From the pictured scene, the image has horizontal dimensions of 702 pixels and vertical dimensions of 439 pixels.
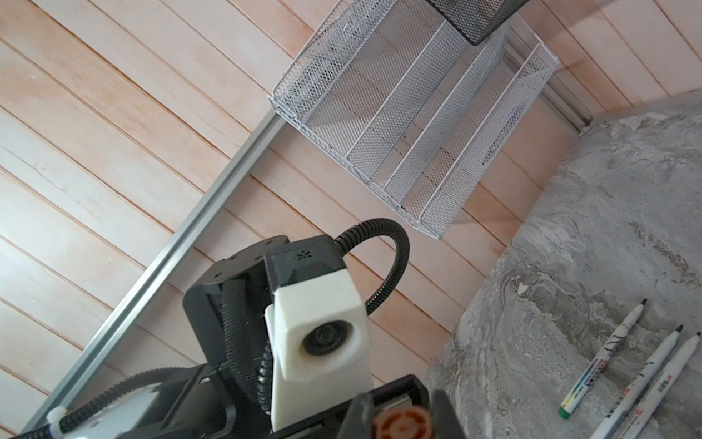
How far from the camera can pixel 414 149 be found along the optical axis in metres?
0.575

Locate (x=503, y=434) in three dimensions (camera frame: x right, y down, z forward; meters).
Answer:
(0.174, 0.226, 0.410)

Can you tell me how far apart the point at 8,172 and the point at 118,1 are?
0.931 feet

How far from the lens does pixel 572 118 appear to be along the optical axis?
0.663 m

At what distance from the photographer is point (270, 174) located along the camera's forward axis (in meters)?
0.642

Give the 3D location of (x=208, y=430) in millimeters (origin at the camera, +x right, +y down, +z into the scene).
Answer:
(-83, 117, 242)

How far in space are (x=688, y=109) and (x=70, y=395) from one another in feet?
3.081

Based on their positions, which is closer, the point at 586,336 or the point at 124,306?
the point at 586,336

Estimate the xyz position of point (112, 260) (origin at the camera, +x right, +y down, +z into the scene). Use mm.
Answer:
(-360, 57, 635)

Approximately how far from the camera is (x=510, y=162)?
2.191 feet

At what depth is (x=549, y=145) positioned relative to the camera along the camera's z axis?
2.192ft

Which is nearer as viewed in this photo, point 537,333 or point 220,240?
point 537,333

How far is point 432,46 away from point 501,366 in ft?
1.461

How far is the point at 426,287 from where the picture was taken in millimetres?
675

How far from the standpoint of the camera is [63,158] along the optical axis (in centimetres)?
62.1

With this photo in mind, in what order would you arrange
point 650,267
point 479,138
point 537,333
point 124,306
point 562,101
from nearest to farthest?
point 650,267 < point 537,333 < point 479,138 < point 124,306 < point 562,101

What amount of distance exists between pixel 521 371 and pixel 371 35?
18.95 inches

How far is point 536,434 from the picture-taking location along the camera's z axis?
0.372m

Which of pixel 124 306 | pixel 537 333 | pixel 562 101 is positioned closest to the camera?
pixel 537 333

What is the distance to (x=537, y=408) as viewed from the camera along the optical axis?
38.8 centimetres

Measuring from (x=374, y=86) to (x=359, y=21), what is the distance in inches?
3.49

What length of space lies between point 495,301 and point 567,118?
0.372m

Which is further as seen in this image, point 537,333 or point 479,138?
point 479,138
